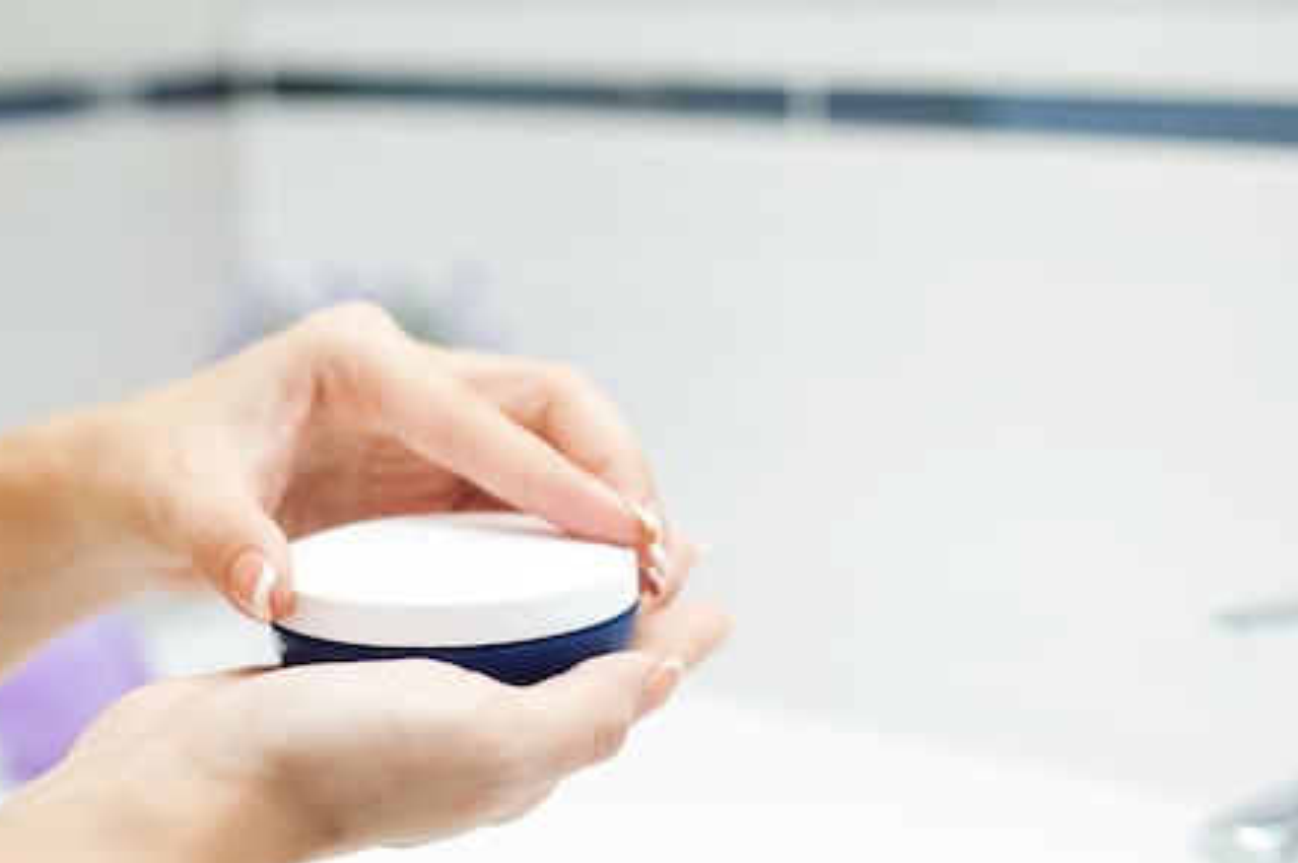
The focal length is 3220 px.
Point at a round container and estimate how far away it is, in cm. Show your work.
Location: (459, 595)
Edges: (294, 592), (637, 598)
Size in pixels = sqrt((637 - 294)^2 + (598 - 592)^2) = 343 px
True size: about 9.4 cm
Distance from the camera = focal length * true size / size in pixels = 3220 * 9.4 / 343 = 88.2 cm
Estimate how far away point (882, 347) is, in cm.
127.5
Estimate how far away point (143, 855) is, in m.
0.80
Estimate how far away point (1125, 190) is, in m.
1.19
